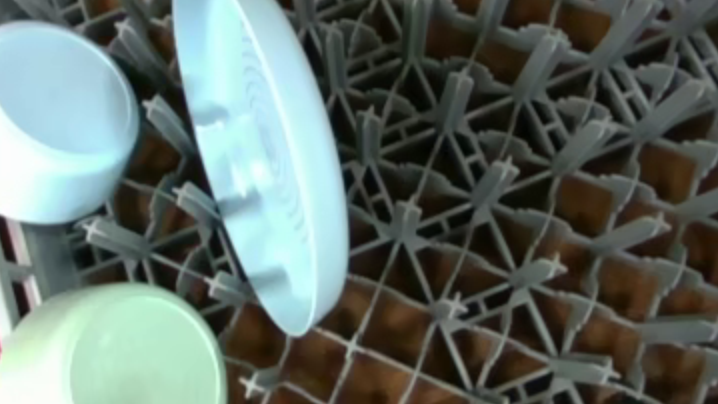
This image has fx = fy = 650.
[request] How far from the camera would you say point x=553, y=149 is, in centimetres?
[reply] 41.0cm
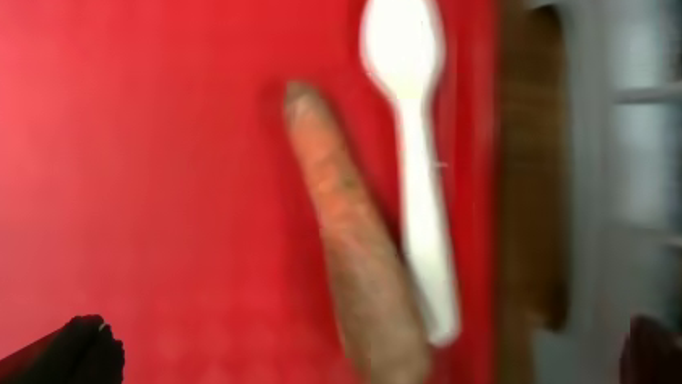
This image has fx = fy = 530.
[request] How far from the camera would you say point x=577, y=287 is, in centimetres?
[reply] 22.8cm
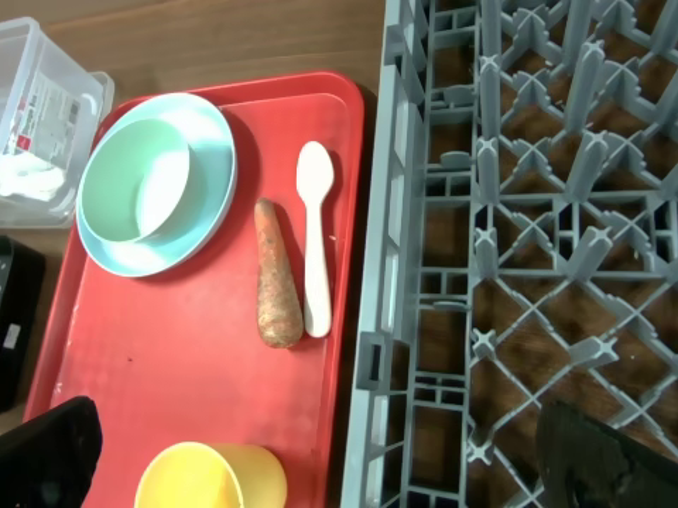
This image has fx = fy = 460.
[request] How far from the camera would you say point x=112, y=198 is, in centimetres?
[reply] 42.6cm
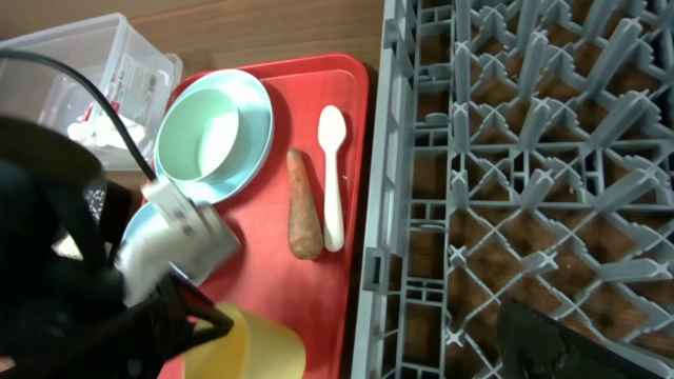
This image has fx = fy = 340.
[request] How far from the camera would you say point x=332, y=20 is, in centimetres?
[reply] 43.8cm
